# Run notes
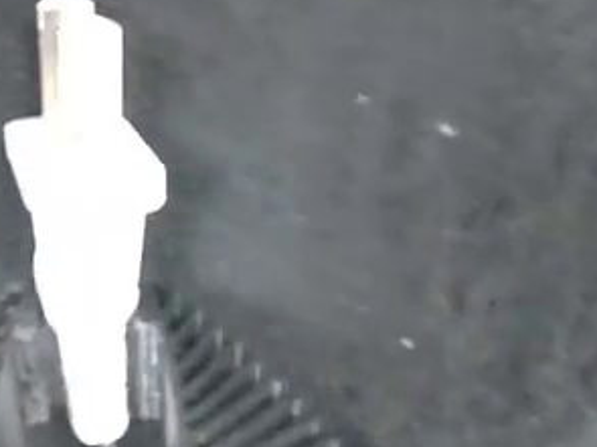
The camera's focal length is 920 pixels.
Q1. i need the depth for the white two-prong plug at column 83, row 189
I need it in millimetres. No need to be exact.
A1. Approx. 105 millimeters

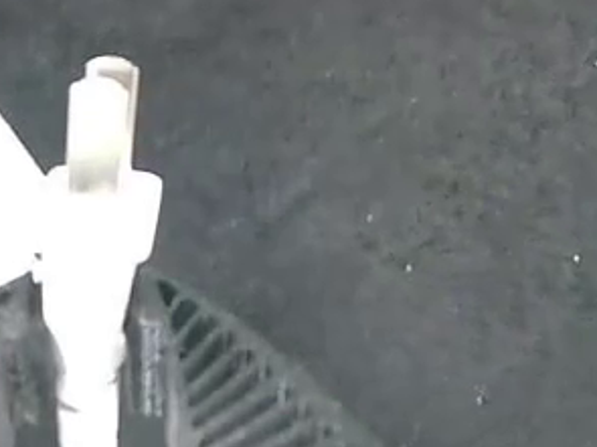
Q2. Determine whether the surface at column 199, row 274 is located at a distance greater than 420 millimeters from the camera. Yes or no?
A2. No

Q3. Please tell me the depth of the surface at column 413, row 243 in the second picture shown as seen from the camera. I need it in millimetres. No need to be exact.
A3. Approx. 200 millimeters

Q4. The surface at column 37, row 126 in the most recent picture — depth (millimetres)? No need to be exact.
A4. Approx. 182 millimeters

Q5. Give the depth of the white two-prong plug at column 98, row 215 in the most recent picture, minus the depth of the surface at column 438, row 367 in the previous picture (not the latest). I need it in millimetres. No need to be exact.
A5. -25 millimeters

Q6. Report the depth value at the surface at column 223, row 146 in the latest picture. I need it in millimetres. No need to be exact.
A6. Approx. 191 millimeters

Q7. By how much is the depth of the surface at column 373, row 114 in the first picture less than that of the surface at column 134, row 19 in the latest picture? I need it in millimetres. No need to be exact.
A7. 70 millimeters

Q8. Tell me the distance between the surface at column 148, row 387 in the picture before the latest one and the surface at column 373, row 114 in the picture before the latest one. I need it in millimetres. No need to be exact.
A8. Approx. 45 millimeters

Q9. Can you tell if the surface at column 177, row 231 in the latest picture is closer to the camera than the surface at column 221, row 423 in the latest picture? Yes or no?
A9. No

